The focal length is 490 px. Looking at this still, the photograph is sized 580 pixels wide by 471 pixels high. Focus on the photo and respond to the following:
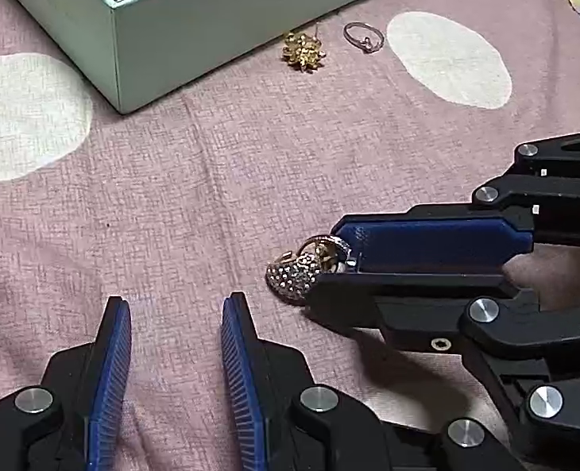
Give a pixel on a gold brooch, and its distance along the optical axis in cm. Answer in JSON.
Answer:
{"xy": [304, 48], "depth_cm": 19.5}

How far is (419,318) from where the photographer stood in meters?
0.11

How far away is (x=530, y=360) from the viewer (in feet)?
0.31

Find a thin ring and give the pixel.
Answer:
(362, 36)

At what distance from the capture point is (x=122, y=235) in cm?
13.7

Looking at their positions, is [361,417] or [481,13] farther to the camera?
[481,13]

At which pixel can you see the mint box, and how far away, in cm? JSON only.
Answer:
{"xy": [257, 6], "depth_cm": 17.1}

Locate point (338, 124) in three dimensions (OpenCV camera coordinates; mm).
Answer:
(19, -41, 180)

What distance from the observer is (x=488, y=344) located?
99 mm

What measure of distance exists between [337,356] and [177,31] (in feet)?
0.38

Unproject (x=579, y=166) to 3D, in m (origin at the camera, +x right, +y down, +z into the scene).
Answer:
(0.092, -0.018, 0.132)

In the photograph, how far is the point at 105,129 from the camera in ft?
0.51

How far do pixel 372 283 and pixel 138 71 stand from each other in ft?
0.33

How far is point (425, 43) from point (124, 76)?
0.490ft

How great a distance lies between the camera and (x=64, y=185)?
0.14 meters

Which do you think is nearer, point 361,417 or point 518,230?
point 361,417

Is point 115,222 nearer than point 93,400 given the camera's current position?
No

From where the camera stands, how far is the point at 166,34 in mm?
146

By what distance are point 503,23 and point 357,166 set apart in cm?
16.1

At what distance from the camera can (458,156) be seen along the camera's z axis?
0.19 m
